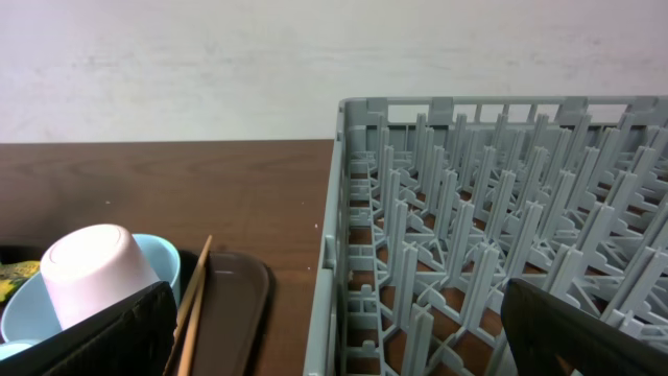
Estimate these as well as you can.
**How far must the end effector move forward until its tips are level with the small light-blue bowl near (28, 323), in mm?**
113 mm.

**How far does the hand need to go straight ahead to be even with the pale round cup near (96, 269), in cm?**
10.9 cm.

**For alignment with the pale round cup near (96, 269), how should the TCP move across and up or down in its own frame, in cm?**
15.9 cm to the left, 7.4 cm down.

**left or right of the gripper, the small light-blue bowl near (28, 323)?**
Left.

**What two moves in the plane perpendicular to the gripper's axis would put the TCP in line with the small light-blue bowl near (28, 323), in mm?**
228 mm to the left, 127 mm down.

